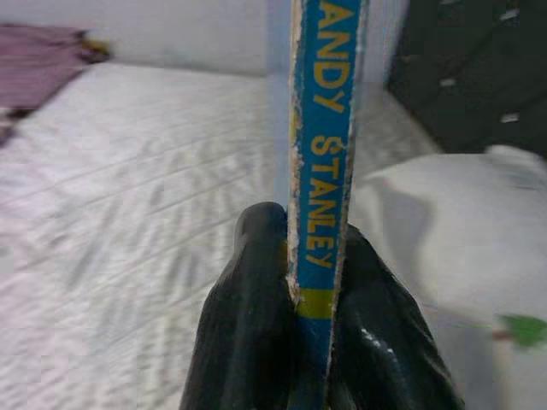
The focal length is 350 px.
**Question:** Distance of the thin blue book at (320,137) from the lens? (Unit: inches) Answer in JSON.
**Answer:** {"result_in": 2.2}

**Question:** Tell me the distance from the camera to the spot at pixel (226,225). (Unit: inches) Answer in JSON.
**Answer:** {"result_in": 25.5}

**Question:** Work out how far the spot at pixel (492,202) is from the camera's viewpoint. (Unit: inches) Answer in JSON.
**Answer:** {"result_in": 19.6}

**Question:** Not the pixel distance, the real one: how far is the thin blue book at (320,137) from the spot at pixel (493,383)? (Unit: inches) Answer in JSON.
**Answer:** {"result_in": 16.4}

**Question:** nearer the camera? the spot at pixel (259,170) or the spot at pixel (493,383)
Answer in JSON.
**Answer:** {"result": "spot at pixel (493,383)"}

